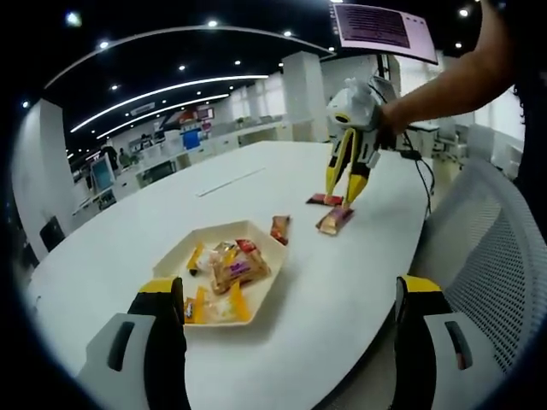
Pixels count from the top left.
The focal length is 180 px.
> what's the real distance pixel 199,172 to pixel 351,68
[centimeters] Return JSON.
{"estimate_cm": 491}
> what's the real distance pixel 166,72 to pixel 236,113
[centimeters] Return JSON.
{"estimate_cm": 311}
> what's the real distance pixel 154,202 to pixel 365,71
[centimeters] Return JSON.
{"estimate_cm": 508}
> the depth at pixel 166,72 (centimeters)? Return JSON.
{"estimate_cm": 281}
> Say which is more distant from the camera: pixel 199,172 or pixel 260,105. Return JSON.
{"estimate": "pixel 260,105"}
